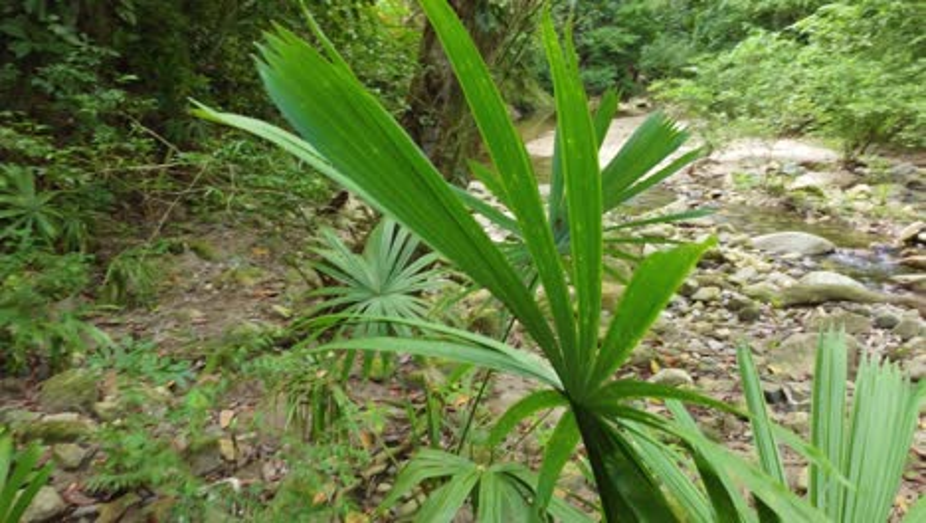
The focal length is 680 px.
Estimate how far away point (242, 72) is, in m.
3.99
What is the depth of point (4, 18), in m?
2.95
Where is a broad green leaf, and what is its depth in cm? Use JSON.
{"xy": [578, 193], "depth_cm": 101.9}
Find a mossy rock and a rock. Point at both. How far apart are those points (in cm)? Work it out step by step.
Mossy rock: at (70, 391), depth ≈ 231.9 cm
Rock: at (828, 290), depth ≈ 443.7 cm
Gap across the image ≈ 373.4 cm
Depth gap = 443.7 - 231.9 = 211.8 cm
Total distance = √(gap across the image² + depth gap²) = √(373.4² + 211.8²) = 429.3 cm
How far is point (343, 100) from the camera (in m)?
0.95
